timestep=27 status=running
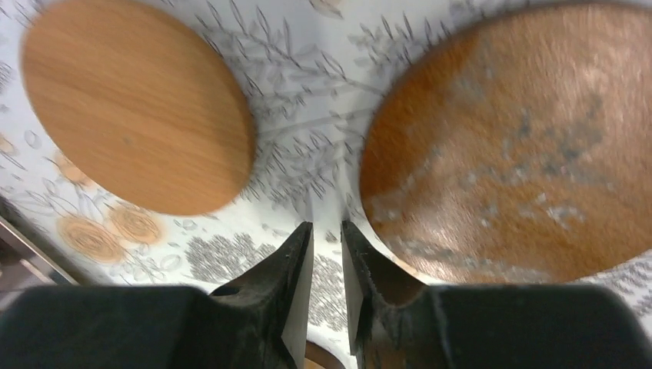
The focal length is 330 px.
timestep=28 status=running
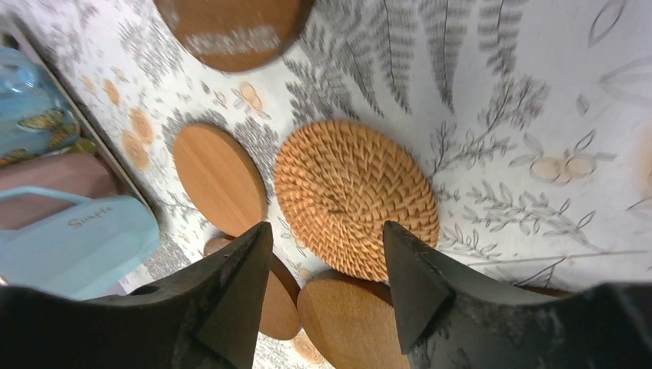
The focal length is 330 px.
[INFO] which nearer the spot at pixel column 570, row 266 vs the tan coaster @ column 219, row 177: The spot at pixel column 570, row 266
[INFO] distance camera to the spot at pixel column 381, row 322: 7.9 inches
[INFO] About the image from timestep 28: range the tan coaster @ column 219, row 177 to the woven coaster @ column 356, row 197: 4.3 inches
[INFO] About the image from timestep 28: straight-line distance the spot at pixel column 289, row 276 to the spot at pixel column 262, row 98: 5.3 inches
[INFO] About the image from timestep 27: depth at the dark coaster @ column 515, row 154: 4.1 inches
